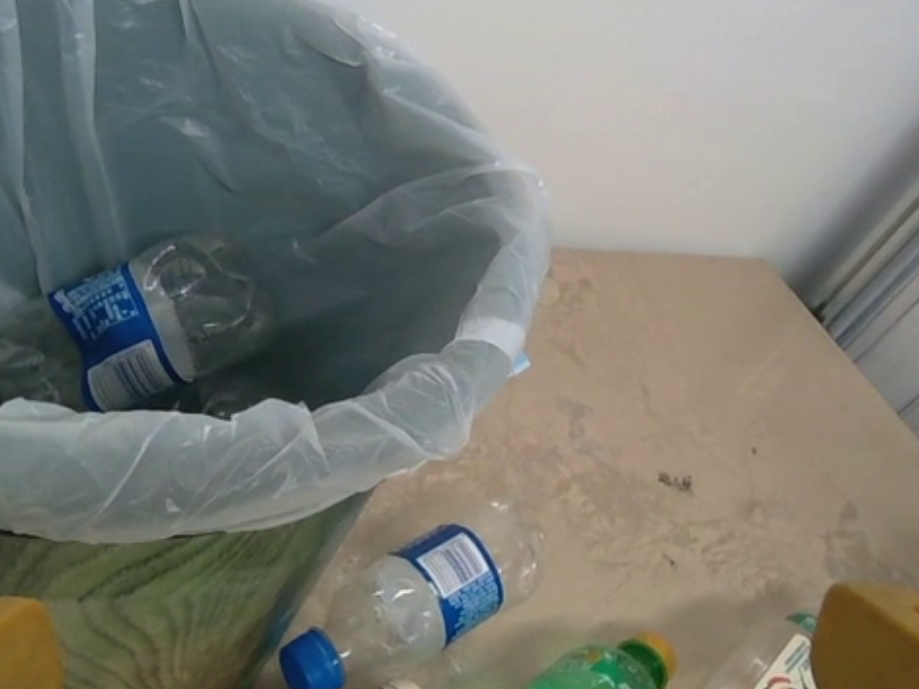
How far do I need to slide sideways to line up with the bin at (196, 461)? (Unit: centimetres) left by 4.4 cm
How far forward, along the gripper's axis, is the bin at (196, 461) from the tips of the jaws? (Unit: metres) ~0.050 m
